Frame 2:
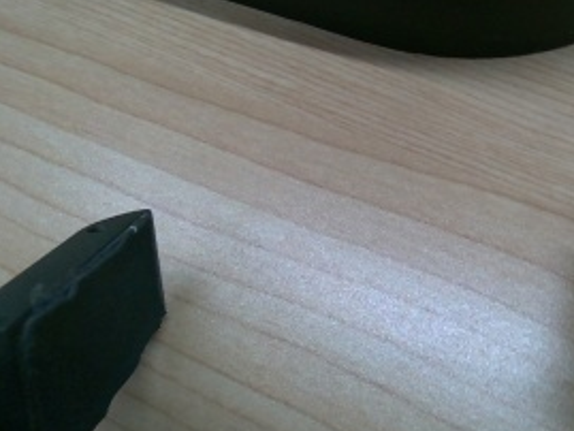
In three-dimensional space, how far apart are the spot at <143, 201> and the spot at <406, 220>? 2.4in
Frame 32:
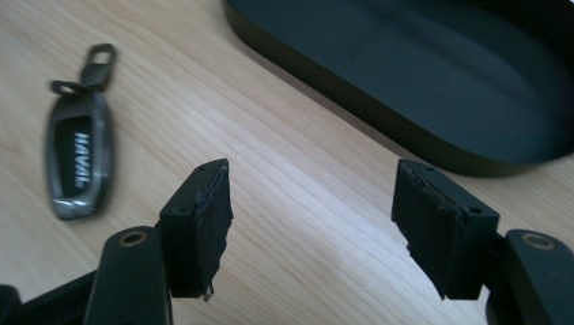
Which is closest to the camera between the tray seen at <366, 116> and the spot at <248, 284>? the spot at <248, 284>
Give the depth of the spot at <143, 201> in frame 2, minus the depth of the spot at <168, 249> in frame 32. 1.7in
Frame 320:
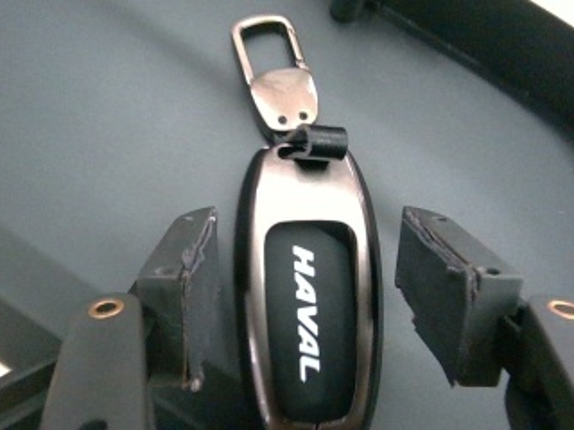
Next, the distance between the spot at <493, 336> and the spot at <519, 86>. 4.1in
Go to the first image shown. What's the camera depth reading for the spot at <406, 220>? 4.0in
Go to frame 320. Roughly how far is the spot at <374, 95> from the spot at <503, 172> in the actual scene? 2.0in
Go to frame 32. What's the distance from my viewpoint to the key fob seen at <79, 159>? 7.0in
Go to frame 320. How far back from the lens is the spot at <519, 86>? 5.4in
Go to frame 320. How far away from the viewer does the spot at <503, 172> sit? 5.4in
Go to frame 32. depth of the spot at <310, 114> 8.2in
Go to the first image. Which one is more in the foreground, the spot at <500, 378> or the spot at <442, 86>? the spot at <500, 378>
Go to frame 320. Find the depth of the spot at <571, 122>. 5.4in
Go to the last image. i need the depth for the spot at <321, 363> 3.4in
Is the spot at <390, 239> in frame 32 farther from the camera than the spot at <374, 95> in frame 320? yes
